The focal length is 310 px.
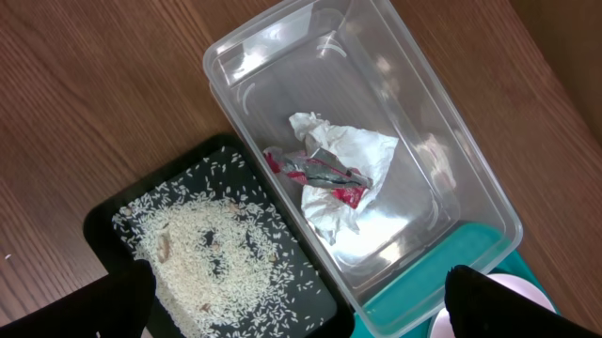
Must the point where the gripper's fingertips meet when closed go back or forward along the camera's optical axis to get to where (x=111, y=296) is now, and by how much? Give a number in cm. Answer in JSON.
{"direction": "back", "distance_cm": 2.1}

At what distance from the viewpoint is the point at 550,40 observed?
41.8cm

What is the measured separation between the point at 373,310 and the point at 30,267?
1.316 ft

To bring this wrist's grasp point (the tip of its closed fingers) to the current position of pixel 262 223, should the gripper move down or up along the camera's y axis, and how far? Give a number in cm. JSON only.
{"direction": "down", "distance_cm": 3.1}

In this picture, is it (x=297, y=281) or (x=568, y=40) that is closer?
(x=297, y=281)

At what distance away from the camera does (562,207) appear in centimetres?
43.0

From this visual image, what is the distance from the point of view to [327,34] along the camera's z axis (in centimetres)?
38.0

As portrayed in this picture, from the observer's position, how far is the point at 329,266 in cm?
28.0

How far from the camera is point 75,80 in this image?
352mm

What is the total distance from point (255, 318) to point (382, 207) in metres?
0.207

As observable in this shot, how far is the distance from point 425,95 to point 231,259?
28.5 cm

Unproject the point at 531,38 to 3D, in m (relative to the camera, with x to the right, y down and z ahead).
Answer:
(0.330, -0.189, 0.434)

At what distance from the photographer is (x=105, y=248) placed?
1.100 feet

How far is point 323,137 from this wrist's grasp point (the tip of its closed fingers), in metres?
0.235

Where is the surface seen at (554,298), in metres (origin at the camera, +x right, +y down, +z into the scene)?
(0.352, 0.179, 0.421)

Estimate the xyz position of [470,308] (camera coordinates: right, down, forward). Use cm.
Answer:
(4.6, 3.8, 8.2)

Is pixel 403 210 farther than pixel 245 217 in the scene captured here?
Yes

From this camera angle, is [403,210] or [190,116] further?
[403,210]

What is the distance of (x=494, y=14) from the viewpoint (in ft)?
1.405

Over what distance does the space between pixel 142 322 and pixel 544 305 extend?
0.488 m

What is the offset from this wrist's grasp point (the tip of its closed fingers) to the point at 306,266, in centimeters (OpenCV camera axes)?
(0.6, 8.4, 27.9)

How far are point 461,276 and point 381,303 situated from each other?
0.332 meters

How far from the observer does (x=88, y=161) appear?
0.349 metres

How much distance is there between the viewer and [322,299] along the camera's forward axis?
0.375 meters

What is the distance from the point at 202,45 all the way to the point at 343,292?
0.322m
